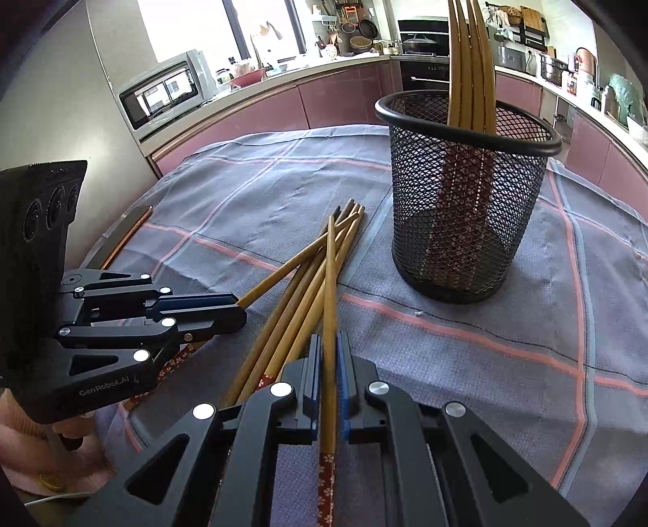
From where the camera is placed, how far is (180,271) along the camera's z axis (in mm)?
195

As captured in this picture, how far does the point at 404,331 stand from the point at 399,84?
237.6 centimetres

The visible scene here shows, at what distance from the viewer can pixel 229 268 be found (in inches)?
7.25

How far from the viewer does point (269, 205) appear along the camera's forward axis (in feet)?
0.740

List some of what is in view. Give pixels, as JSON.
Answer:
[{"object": "black mesh holder", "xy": [465, 195]}, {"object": "microwave", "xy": [165, 93]}]

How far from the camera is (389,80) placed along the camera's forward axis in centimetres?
160.0

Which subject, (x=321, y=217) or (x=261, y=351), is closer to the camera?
(x=261, y=351)

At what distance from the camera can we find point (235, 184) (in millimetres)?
275

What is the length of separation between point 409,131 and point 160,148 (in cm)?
73.6

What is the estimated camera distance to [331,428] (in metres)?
0.094

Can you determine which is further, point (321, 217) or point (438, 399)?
point (321, 217)

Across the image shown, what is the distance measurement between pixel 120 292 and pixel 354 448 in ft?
0.513

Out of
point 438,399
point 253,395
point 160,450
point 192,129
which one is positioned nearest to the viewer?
point 160,450

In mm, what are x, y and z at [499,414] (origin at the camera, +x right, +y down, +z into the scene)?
(81, 62, 83)

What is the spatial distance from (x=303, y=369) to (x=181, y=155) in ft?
2.495

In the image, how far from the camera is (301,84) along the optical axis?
875mm

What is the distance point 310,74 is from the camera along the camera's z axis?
2.908ft

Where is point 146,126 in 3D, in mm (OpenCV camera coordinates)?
(-623, -535, 568)
